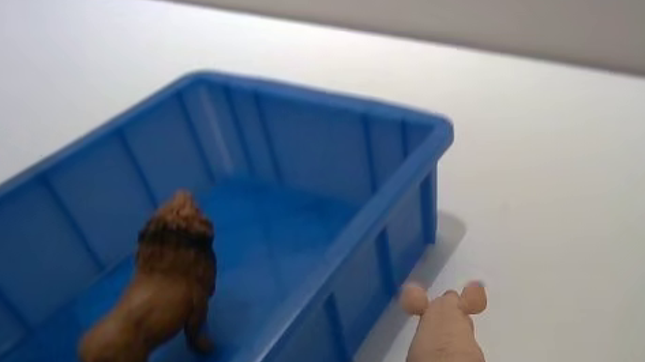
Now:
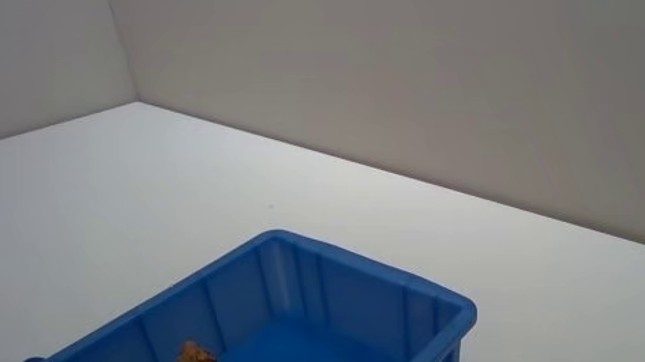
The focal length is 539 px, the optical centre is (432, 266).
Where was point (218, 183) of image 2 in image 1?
[126, 53]
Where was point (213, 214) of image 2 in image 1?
[125, 86]
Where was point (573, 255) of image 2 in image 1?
[543, 90]
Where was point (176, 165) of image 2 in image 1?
[70, 39]
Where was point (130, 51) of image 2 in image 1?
out of view
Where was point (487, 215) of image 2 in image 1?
[443, 60]
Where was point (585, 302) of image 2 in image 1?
[563, 134]
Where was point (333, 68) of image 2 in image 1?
out of view
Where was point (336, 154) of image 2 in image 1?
[261, 13]
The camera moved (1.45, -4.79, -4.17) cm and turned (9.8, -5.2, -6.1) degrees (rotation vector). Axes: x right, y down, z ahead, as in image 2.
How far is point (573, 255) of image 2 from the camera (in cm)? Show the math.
Same point in image 1: (543, 90)
Lens distortion: small
Without the rotation = (543, 90) rotated by (-9.8, 5.2, 6.1) degrees = (603, 199)
Shift in y = 199 - 255 = -56 px
Pixels from centre = 199 - 266 = -67 px
Depth = (focal length · move down - pixels from centre · move ahead) / shift = (539 · (-4.79) - (-67) · (-4.17)) / (-56) = (-2581.81 - 279.39) / (-56) = -2861.2 / (-56) = 51.1 cm
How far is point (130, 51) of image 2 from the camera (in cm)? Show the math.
Same point in image 1: out of view, so can't triangulate
Estimated depth ≈ 82.1 cm
